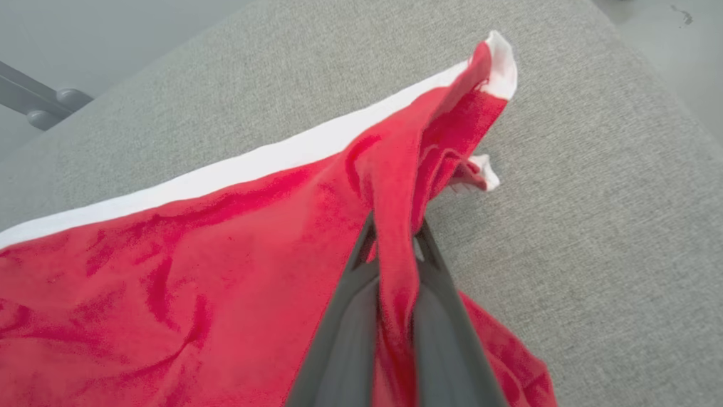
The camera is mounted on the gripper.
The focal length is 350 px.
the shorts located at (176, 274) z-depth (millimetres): 221
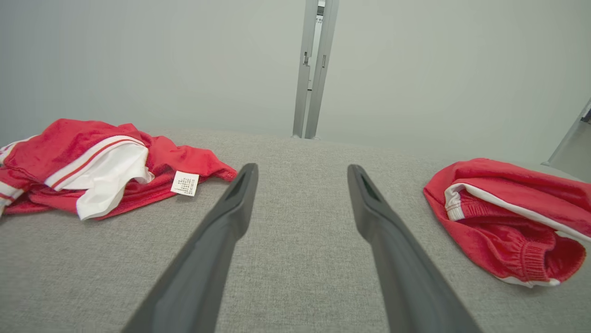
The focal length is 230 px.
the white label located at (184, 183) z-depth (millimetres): 265
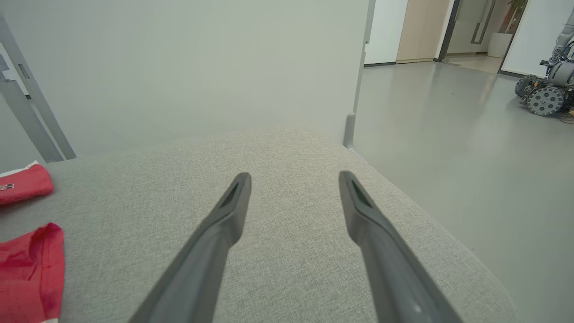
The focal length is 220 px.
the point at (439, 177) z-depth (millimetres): 1068
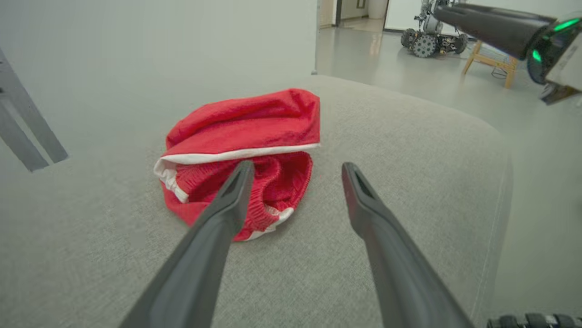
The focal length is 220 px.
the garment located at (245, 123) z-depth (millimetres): 218
